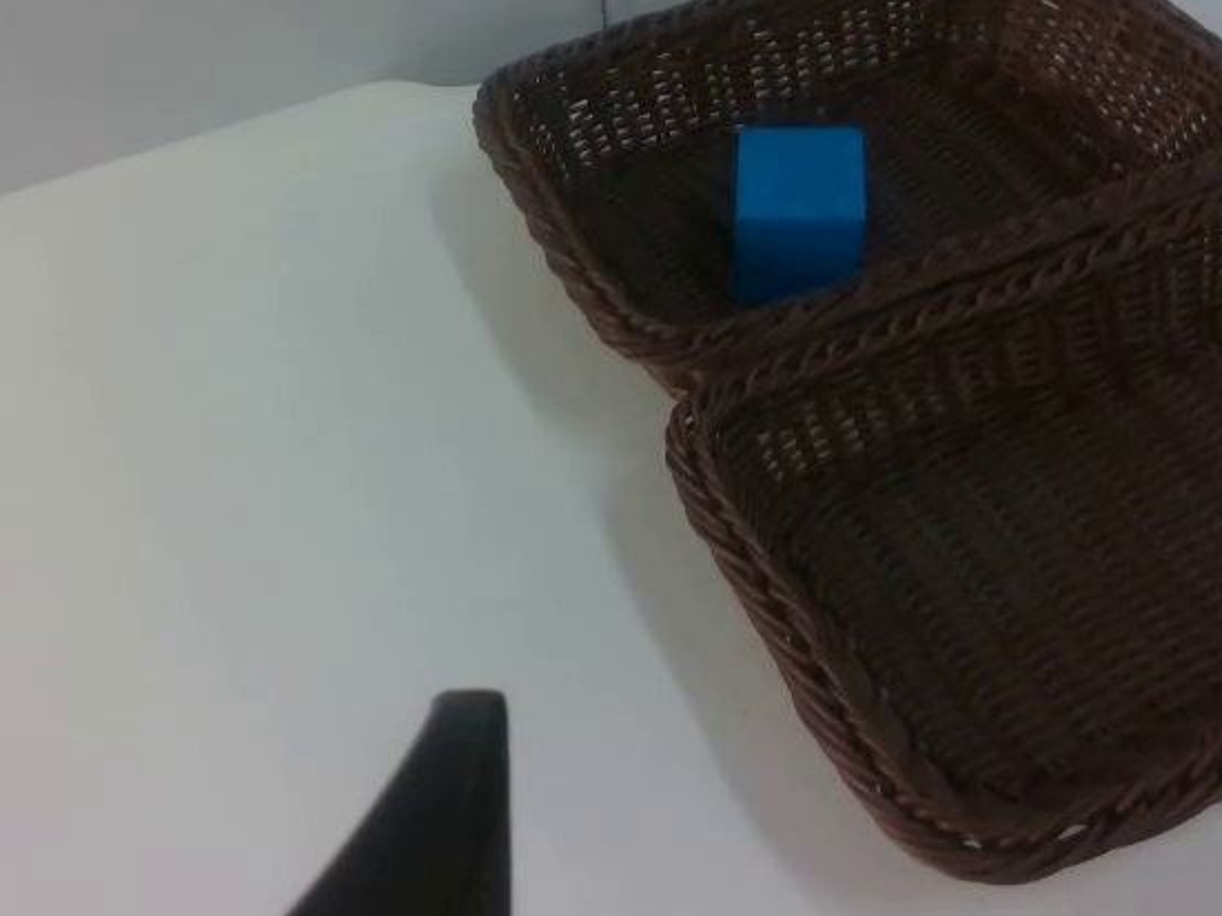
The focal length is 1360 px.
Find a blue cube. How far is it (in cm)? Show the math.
Pixel: (799, 233)
Edge pixels: (737, 216), (866, 216)
Size in pixels = 866 - 737 = 129 px
True size: about 4.8 cm
Distance = focal length * true size / size in pixels = 1360 * 4.8 / 129 = 50.6 cm
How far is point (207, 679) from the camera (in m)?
0.495
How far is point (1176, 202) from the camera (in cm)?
50.9
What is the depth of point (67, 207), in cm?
66.8
